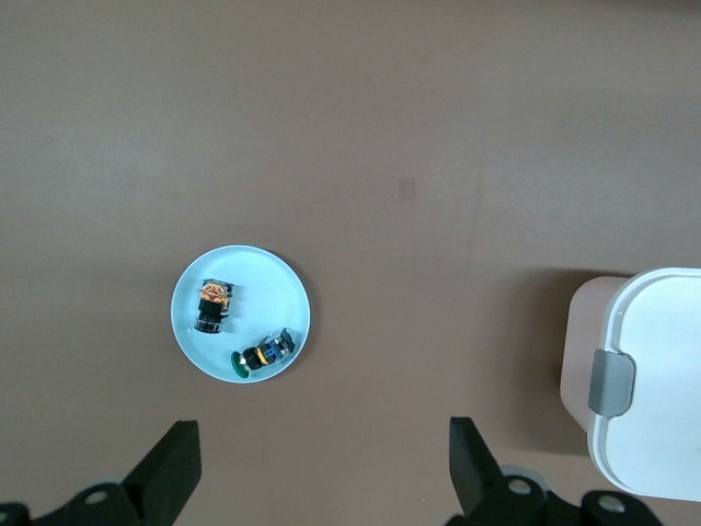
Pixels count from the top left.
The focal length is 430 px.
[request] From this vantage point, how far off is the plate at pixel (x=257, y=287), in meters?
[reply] 0.573
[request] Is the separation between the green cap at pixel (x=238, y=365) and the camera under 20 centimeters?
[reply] no
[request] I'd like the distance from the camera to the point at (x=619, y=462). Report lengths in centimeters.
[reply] 42.2
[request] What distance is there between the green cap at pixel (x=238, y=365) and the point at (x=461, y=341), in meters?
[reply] 0.298
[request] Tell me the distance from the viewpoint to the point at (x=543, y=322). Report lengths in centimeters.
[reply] 56.8
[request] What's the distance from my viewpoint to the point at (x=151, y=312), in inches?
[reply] 22.9
